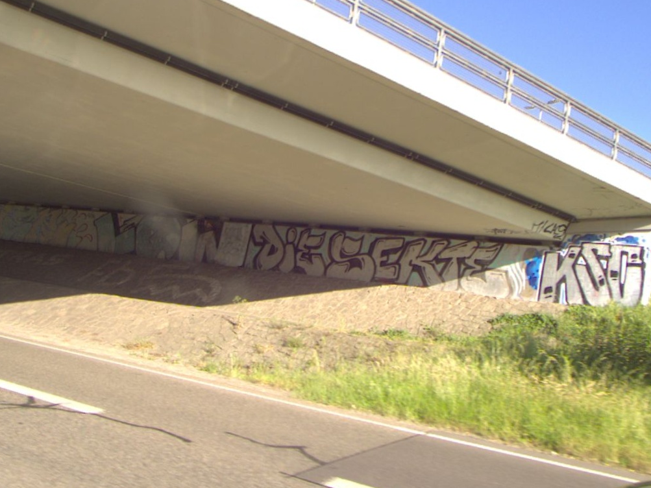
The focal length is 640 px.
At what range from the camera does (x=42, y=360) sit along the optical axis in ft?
34.4

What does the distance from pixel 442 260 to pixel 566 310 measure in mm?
4716

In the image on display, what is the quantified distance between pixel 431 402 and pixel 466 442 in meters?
1.42

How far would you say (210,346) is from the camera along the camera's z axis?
1565 centimetres

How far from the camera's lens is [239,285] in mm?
23238

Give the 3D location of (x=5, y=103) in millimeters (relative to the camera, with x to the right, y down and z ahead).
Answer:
(-7164, -3003, 14499)

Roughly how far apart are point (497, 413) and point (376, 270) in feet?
46.2

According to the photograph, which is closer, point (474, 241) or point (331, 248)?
point (474, 241)

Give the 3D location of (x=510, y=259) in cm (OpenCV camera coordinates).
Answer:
(595, 50, 2083)

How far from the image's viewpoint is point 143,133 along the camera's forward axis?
598 inches

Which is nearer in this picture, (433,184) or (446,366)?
(446,366)

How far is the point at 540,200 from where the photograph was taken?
18.4 m

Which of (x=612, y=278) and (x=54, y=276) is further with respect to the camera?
(x=54, y=276)

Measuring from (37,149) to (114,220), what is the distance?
10.9 m

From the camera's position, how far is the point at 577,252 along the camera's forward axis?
65.2ft

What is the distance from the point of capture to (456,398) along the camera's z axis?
9452 millimetres

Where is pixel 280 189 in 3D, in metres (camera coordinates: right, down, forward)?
(-1.33, -1.52, 19.06)

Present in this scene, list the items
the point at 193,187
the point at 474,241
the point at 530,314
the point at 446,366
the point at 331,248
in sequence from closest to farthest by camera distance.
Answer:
the point at 446,366 < the point at 530,314 < the point at 193,187 < the point at 474,241 < the point at 331,248

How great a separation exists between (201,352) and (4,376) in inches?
281

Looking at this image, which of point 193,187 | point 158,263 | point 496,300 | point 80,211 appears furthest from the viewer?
point 80,211

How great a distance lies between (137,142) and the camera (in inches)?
634

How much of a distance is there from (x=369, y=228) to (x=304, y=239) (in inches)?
105

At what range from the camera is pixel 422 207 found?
1843 centimetres
